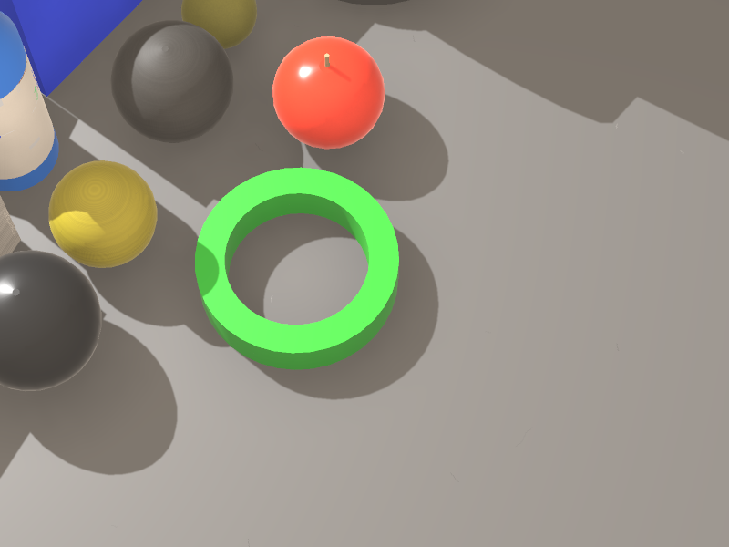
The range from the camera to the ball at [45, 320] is 31 inches.
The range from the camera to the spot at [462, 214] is 34 inches.
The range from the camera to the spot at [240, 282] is 34 inches.
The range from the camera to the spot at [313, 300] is 34 inches.
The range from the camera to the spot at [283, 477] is 32 inches.
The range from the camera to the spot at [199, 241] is 33 inches.
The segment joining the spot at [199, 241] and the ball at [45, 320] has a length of 4 inches.
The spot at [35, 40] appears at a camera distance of 34 inches.
